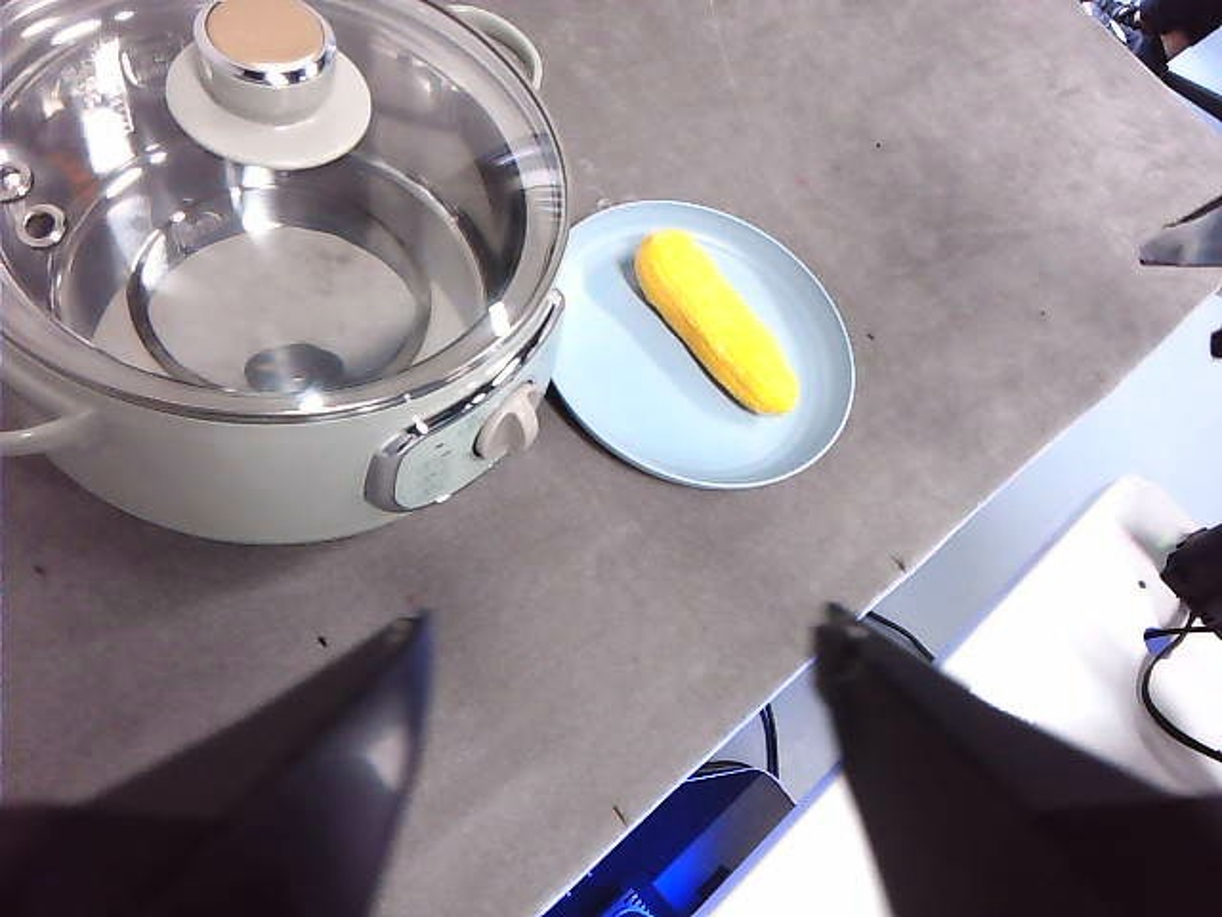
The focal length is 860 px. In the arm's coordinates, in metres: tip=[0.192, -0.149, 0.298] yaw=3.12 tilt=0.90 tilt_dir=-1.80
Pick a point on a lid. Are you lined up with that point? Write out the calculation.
Lid: at (188, 276)
Spot straight below the gripper: (461, 845)
Offset right in the picture: about -0.158 m
Offset up in the picture: about 0.249 m
Picture right, in the arm's axes = (cos(yaw), sin(yaw)) = (cos(3.12), sin(3.12)) = (-1.000, 0.022)
Picture up, in the arm's axes = (-sin(yaw), cos(yaw)) = (-0.022, -1.000)
Move = offset right * picture right + offset up * picture up = -0.158 * (-1.000, 0.022) + 0.249 * (-0.022, -1.000) = (0.153, -0.252) m
Goal = tip + move = (0.192, -0.149) + (0.153, -0.252) = (0.345, -0.401) m
Length of the move = sqrt(0.153^2 + (-0.252)^2) = 0.295 m
Lined up (within 0.02 m)? 0.295 >= 0.02, so no
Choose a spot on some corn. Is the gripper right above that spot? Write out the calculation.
Corn: at (694, 297)
Spot straight below the gripper: (461, 845)
Offset right in the picture: about 0.106 m
Offset up in the picture: about 0.291 m
Picture right, in the arm's axes = (cos(yaw), sin(yaw)) = (cos(3.12), sin(3.12)) = (-1.000, 0.022)
Picture up, in the arm's axes = (-sin(yaw), cos(yaw)) = (-0.022, -1.000)
Move = offset right * picture right + offset up * picture up = 0.106 * (-1.000, 0.022) + 0.291 * (-0.022, -1.000) = (-0.112, -0.289) m
Goal = tip + move = (0.192, -0.149) + (-0.112, -0.289) = (0.080, -0.438) m
Length of the move = sqrt((-0.112)^2 + (-0.289)^2) = 0.310 m
Lined up (within 0.02 m)? 0.310 >= 0.02, so no
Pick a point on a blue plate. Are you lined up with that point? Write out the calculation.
Blue plate: at (634, 386)
Spot straight below the gripper: (461, 845)
Offset right in the picture: about 0.077 m
Offset up in the picture: about 0.243 m
Picture right, in the arm's axes = (cos(yaw), sin(yaw)) = (cos(3.12), sin(3.12)) = (-1.000, 0.022)
Picture up, in the arm's axes = (-sin(yaw), cos(yaw)) = (-0.022, -1.000)
Move = offset right * picture right + offset up * picture up = 0.077 * (-1.000, 0.022) + 0.243 * (-0.022, -1.000) = (-0.082, -0.241) m
Goal = tip + move = (0.192, -0.149) + (-0.082, -0.241) = (0.110, -0.390) m
Length of the move = sqrt((-0.082)^2 + (-0.241)^2) = 0.255 m
Lined up (within 0.02 m)? 0.255 >= 0.02, so no
